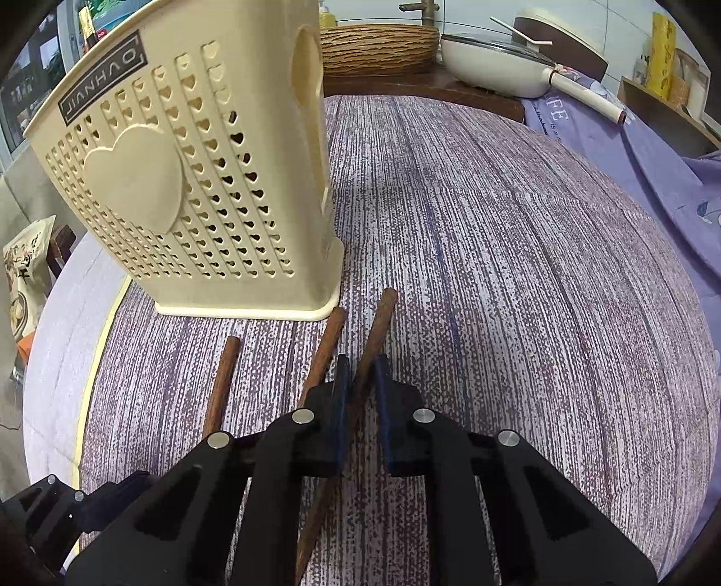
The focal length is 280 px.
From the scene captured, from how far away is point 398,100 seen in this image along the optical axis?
0.357 metres

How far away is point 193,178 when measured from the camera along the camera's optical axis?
0.247 ft

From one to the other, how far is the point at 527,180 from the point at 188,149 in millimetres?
275

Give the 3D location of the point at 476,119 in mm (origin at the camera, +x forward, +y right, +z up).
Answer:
(319, 167, 246)

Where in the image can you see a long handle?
(589, 98)

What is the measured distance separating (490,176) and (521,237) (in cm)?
8.4

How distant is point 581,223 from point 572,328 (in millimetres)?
121

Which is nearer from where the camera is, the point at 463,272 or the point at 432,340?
the point at 432,340

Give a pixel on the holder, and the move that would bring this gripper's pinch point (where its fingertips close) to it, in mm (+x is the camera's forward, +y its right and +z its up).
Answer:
(188,180), offset (-54, -59, 74)

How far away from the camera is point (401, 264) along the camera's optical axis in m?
0.166

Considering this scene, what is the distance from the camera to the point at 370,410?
0.386 feet

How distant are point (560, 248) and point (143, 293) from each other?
1.047ft

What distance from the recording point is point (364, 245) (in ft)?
0.583

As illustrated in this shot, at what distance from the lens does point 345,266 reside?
0.555 ft

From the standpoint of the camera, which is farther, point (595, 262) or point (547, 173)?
point (547, 173)

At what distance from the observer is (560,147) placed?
281 millimetres

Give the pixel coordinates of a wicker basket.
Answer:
(378, 44)

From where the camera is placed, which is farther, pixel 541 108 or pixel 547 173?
pixel 541 108

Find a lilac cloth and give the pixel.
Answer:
(654, 171)

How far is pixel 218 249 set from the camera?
106 millimetres

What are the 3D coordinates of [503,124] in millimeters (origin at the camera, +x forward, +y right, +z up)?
(315, 211, 246)
